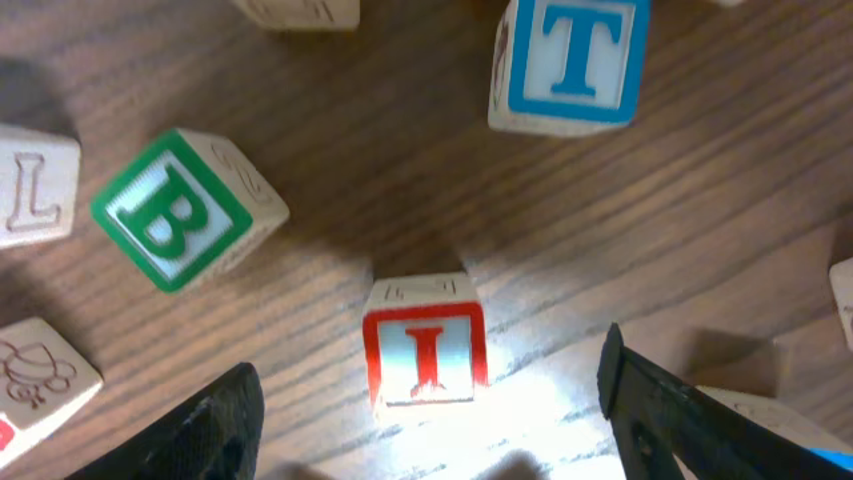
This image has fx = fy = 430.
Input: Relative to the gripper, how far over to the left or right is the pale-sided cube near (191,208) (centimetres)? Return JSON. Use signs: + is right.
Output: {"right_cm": -5.5}
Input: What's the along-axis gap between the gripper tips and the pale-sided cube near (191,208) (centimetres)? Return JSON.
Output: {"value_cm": 2.4}
